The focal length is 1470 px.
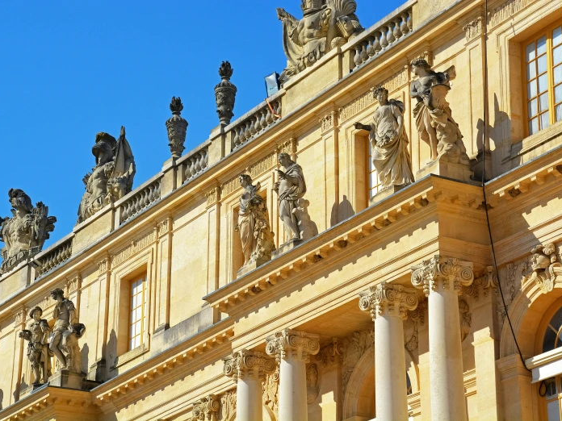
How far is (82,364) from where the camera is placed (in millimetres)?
36324

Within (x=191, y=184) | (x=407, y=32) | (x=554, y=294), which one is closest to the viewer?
(x=554, y=294)

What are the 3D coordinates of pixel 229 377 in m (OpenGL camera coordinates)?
(-1.07, -3.48, -30.61)

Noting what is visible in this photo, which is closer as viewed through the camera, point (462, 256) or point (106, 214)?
point (462, 256)

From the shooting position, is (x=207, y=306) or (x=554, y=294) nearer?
(x=554, y=294)

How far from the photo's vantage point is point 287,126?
1205 inches

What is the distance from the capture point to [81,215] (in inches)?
1521

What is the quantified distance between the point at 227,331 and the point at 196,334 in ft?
3.93

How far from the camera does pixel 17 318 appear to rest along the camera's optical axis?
39.8m

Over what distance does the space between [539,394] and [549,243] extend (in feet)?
8.05

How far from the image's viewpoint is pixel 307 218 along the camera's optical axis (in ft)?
91.7

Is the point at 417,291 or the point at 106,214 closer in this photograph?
the point at 417,291

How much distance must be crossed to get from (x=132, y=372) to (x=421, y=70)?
11465 millimetres

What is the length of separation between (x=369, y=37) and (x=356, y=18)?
149cm

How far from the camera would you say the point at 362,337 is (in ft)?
90.2

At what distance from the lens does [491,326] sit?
958 inches

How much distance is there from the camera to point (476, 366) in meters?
24.4

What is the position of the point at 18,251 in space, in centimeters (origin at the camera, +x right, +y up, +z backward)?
(-740, -115, -4159)

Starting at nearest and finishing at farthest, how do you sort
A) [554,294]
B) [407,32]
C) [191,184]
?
[554,294] < [407,32] < [191,184]

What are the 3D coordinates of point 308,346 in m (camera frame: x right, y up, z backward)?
(0.50, -2.53, -27.42)

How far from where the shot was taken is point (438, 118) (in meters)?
25.1

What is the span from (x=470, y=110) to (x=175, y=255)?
10.2 meters

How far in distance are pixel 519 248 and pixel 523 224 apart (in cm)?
39
